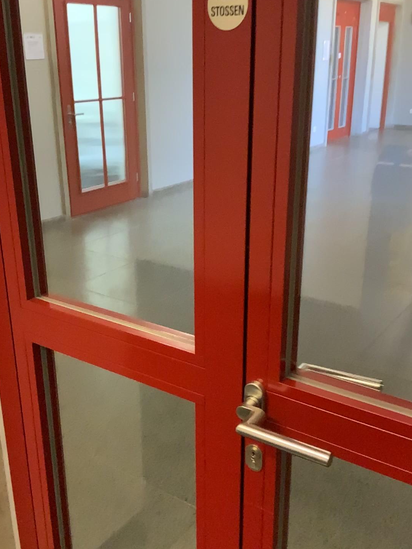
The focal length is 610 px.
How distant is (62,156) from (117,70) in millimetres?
300

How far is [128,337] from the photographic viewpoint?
1.08 meters

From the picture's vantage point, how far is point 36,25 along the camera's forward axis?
4.76ft

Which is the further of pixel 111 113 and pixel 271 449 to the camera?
pixel 111 113

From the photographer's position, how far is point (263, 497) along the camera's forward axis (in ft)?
3.20

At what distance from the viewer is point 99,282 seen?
1.82 m

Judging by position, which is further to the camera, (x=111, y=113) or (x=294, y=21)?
(x=111, y=113)

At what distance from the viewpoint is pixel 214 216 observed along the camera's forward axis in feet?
2.86

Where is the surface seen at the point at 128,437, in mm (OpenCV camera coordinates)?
(-271, 572, 2129)

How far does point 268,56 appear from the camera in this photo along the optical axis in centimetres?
74

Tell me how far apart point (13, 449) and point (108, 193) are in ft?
2.49

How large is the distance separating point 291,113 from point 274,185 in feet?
0.30

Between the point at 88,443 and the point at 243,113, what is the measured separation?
1338 mm

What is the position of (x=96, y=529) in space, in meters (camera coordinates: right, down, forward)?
(-0.36, 0.85, 2.02)

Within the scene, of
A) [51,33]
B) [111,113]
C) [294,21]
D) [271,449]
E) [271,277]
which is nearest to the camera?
[294,21]

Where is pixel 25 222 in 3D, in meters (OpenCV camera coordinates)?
(-0.35, -0.10, 1.17)

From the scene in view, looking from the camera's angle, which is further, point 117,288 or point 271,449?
point 117,288

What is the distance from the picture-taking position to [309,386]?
0.90 metres

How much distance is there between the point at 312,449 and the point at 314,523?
1482 millimetres

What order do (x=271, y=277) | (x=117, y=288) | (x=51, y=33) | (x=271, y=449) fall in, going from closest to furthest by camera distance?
(x=271, y=277)
(x=271, y=449)
(x=51, y=33)
(x=117, y=288)

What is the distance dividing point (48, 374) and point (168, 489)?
1.21 m

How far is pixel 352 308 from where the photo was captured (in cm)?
395

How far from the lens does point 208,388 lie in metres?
0.98
